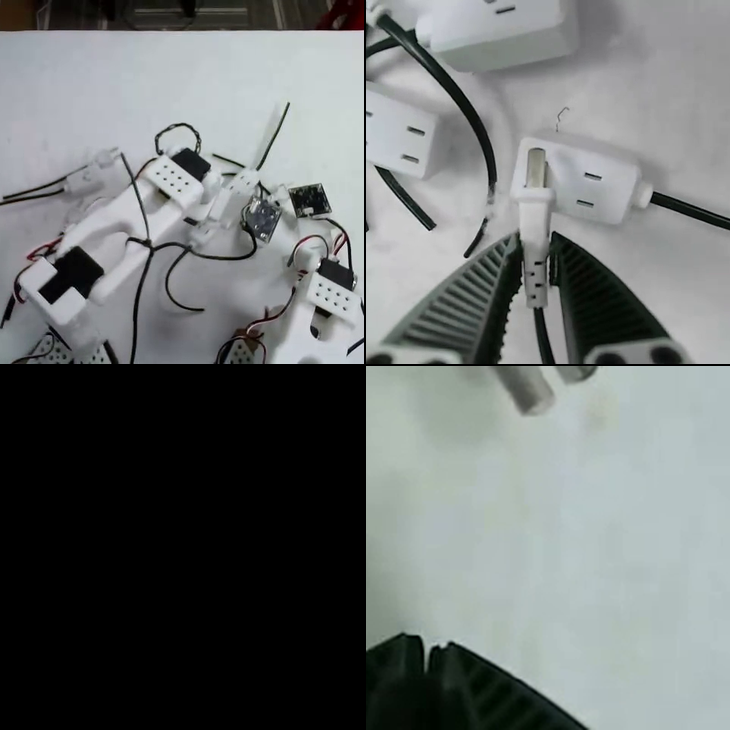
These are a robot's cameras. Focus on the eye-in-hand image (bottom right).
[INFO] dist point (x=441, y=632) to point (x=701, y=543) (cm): 4.8
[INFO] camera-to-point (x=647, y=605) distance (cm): 14.4
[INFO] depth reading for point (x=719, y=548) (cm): 14.6
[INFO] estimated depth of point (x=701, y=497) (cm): 14.4
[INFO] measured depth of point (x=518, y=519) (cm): 13.5
